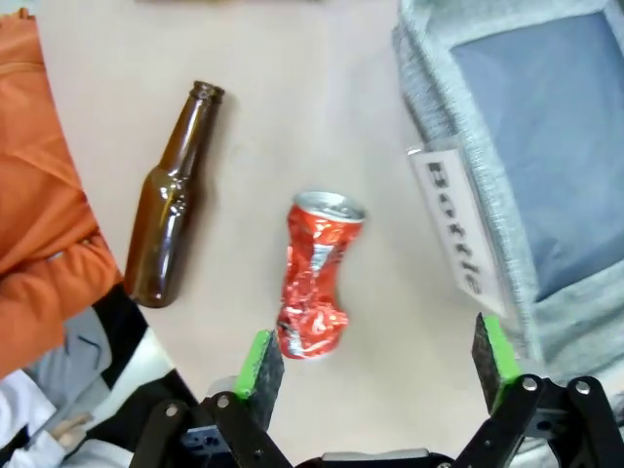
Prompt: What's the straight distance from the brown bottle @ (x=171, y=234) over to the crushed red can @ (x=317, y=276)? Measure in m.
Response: 0.118m.

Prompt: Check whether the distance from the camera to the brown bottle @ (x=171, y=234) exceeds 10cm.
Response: Yes.

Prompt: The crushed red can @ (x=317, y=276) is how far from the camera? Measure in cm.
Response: 24.1cm.

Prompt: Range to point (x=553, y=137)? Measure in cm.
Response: 21.4cm.

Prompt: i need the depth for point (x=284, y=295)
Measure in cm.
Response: 25.2cm.

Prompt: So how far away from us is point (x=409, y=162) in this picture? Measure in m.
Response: 0.248m.

